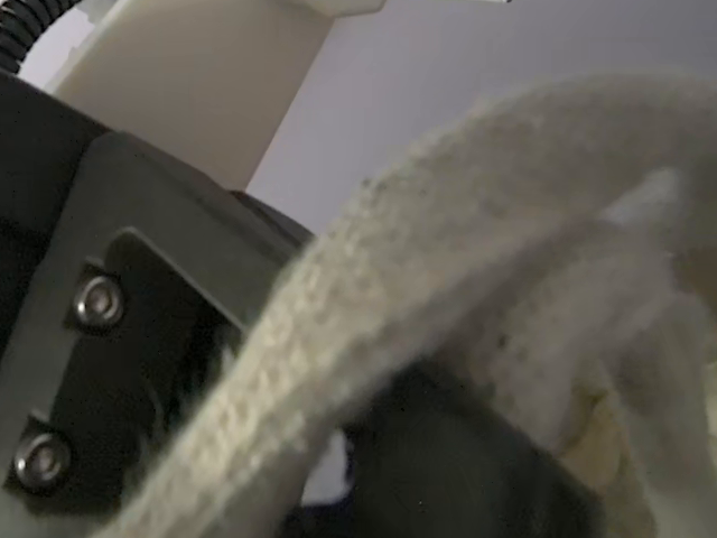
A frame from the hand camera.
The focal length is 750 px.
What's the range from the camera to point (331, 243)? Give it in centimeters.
7.4 cm.
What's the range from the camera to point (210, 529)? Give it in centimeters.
7.1 cm.
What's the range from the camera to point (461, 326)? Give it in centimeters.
7.7 cm.
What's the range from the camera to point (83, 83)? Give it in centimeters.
12.8 cm.
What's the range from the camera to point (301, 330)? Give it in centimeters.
7.1 cm.
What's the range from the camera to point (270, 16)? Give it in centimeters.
14.1 cm.
